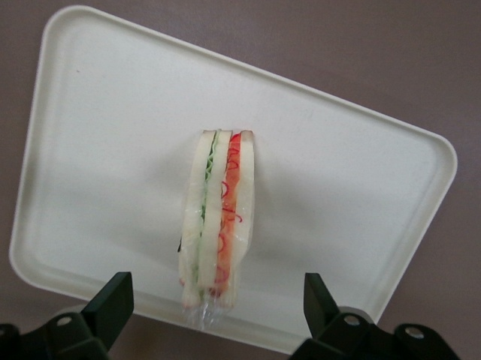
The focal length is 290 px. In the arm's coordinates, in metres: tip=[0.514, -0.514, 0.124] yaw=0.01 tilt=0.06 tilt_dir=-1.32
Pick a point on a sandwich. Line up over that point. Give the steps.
Sandwich: at (216, 226)
Where the gripper would land: (224, 244)
Error right in the image ≈ -0.005 m
Error up in the image ≈ 0.013 m
Image right, in the arm's axes = (cos(yaw), sin(yaw)) = (cos(0.01), sin(0.01)) = (1.000, 0.010)
Image up, in the arm's axes = (-sin(yaw), cos(yaw)) = (-0.010, 1.000)
Move = error right × image right + error up × image up = -0.005 × (1.000, 0.010) + 0.013 × (-0.010, 1.000) = (-0.005, 0.013) m
Target = tip + move = (0.514, -0.514) + (-0.005, 0.013) = (0.509, -0.501) m
Length of the move = √((-0.005)² + 0.013²) = 0.014 m
Lined up already (within 0.02 m)? 0.014 < 0.02, so yes
